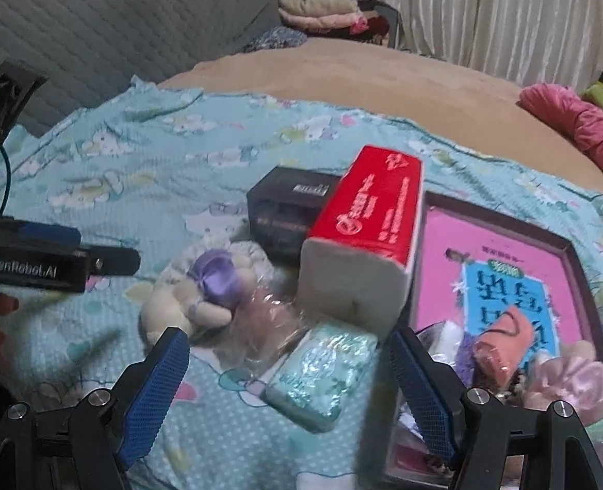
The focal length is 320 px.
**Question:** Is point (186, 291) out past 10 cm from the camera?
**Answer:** Yes

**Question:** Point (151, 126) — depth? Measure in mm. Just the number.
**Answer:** 537

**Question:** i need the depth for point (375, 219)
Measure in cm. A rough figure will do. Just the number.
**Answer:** 22

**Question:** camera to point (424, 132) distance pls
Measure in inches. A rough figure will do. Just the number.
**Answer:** 22

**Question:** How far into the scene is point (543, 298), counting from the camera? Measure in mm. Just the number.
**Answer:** 274

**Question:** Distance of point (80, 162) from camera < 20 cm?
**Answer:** No

